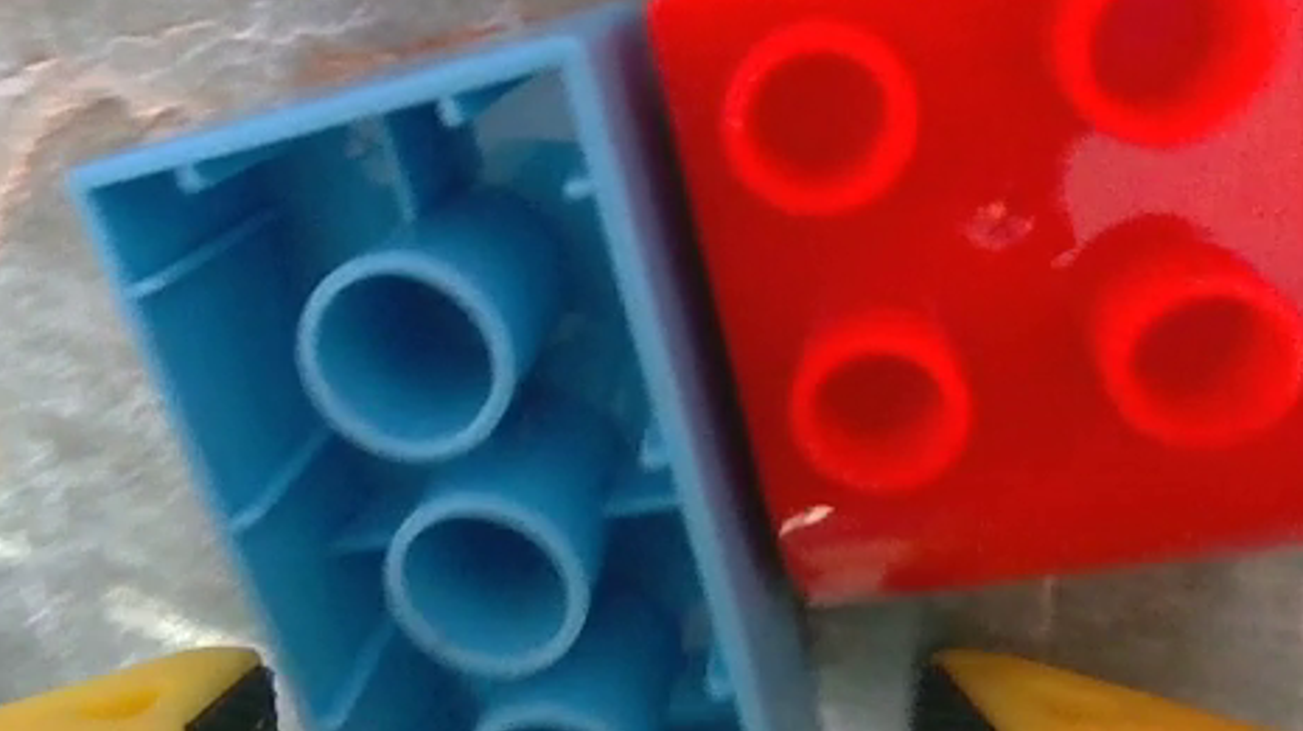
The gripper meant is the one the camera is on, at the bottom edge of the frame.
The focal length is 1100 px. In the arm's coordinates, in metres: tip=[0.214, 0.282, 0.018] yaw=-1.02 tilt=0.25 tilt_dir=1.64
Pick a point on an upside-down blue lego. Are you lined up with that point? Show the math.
Upside-down blue lego: pixel (483, 544)
Where the gripper would land: (595, 696)
Gap right in the image ≈ -0.005 m
Gap up in the image ≈ 0.022 m
Image right, in the arm's axes = (cos(yaw), sin(yaw)) = (cos(-1.02), sin(-1.02)) = (0.523, -0.852)
Image up, in the arm's axes = (-sin(yaw), cos(yaw)) = (0.852, 0.523)
Move = gap right · image right + gap up · image up = -0.005 · (0.523, -0.852) + 0.022 · (0.852, 0.523) = (0.016, 0.016) m
Target = tip + move = (0.214, 0.282) + (0.016, 0.016) = (0.230, 0.298) m
Distance to move = √(0.016² + 0.016²) = 0.023 m
Lined up (within 0.02 m)? 0.023 ≥ 0.02, so no
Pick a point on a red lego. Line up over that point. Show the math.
Red lego: pixel (998, 267)
Where the gripper would land: (595, 696)
Gap right in the image ≈ 0.026 m
Gap up in the image ≈ 0.045 m
Image right, in the arm's axes = (cos(yaw), sin(yaw)) = (cos(-1.02), sin(-1.02)) = (0.523, -0.852)
Image up, in the arm's axes = (-sin(yaw), cos(yaw)) = (0.852, 0.523)
Move = gap right · image right + gap up · image up = 0.026 · (0.523, -0.852) + 0.045 · (0.852, 0.523) = (0.052, 0.001) m
Target = tip + move = (0.214, 0.282) + (0.052, 0.001) = (0.266, 0.283) m
Distance to move = √(0.052² + 0.001²) = 0.052 m
Lined up already (within 0.02 m)? 0.052 ≥ 0.02, so no
